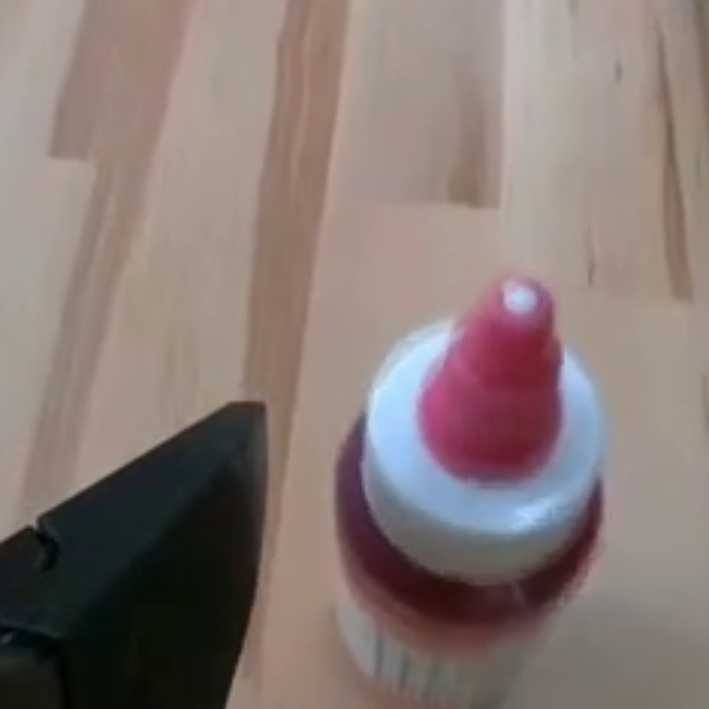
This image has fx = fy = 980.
Do you know how wide the red cap is (cm)?
=> Around 1.2cm, I'd say.
